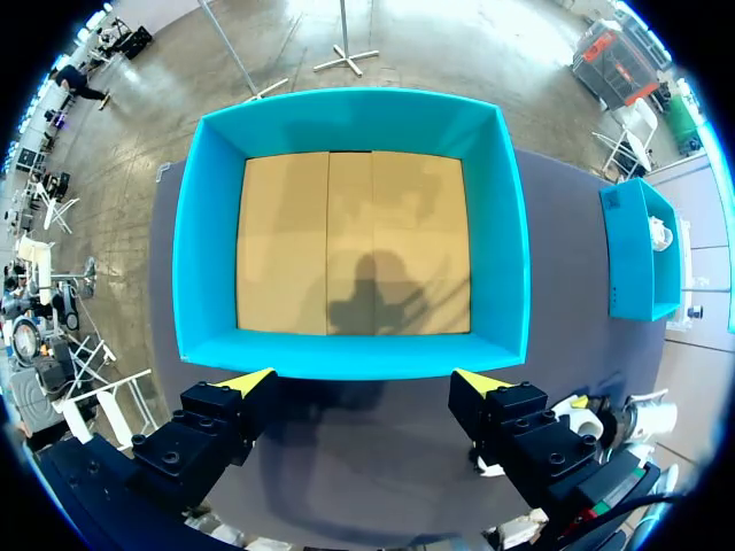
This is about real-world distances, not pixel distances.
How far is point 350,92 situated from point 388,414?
1.461ft

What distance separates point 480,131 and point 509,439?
1.107 feet

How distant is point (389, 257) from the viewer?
1.116 ft

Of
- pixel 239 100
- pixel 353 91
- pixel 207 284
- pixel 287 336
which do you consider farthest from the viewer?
pixel 239 100

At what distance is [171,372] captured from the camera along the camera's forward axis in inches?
13.47

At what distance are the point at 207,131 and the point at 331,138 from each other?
17.7cm

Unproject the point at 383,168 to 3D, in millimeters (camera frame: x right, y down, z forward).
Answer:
(27, -171, 338)

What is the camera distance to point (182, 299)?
21.0cm

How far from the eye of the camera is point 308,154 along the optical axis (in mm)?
336

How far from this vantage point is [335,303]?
0.340 m

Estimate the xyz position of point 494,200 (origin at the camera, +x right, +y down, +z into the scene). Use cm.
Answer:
(15.8, -9.9, 25.5)

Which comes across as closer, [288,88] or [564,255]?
[564,255]

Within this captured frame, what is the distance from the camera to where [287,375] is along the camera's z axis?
20.6cm

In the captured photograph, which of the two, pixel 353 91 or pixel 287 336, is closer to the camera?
pixel 353 91

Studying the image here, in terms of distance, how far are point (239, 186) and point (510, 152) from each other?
381 mm

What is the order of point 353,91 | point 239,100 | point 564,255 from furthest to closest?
point 239,100 > point 564,255 > point 353,91

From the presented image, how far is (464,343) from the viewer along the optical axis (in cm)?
28.4

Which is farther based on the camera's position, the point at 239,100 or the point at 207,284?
the point at 239,100

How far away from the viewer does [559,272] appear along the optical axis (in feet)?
1.136

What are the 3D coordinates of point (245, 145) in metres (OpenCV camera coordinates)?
(-0.181, -0.205, 0.292)

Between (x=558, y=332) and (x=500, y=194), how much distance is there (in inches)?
12.12

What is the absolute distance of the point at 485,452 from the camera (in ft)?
0.209

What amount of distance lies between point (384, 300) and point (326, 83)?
1438 millimetres
